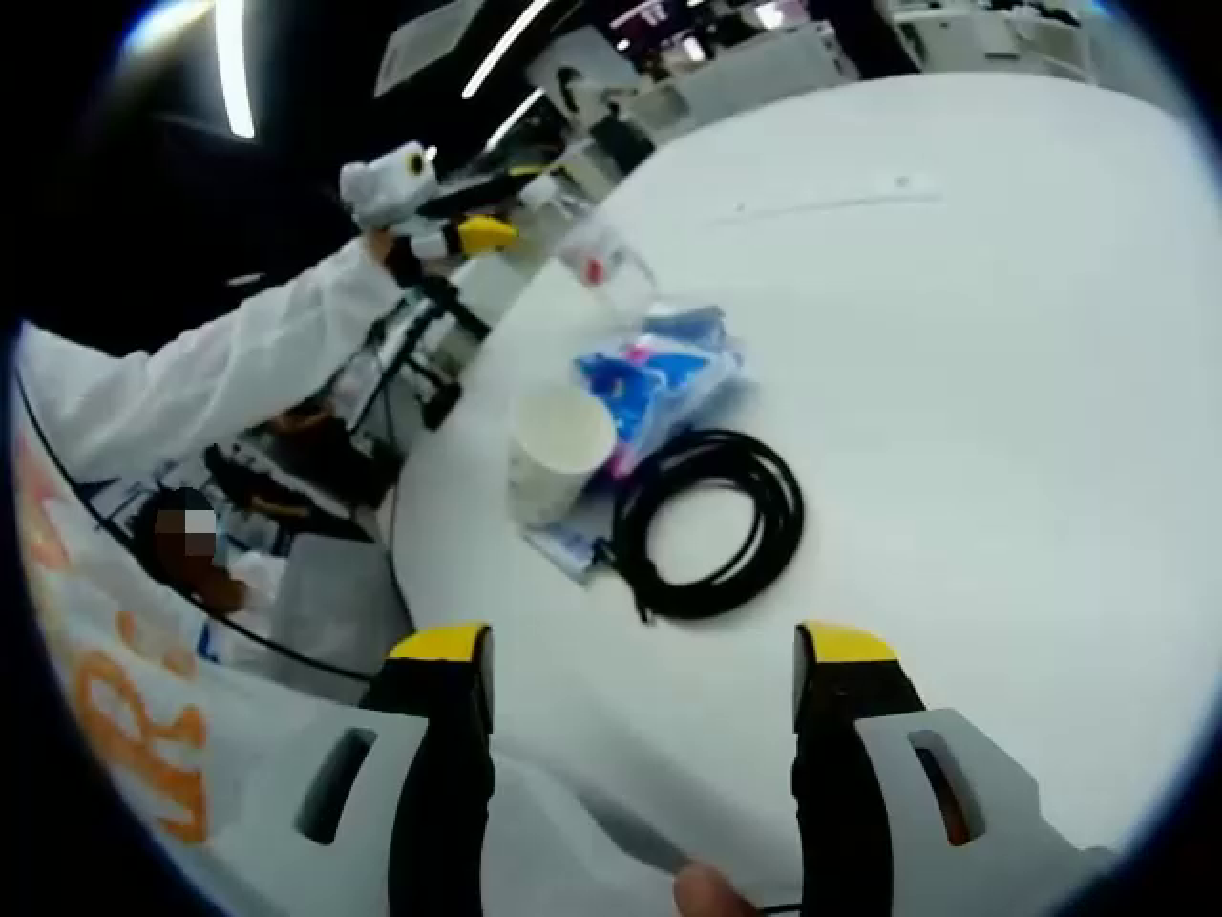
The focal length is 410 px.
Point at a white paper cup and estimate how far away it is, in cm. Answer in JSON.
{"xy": [562, 438], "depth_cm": 23.3}
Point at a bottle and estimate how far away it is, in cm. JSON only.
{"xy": [592, 249], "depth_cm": 32.5}
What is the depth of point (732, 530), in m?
0.21
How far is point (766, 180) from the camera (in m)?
0.42
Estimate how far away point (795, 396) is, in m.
0.24
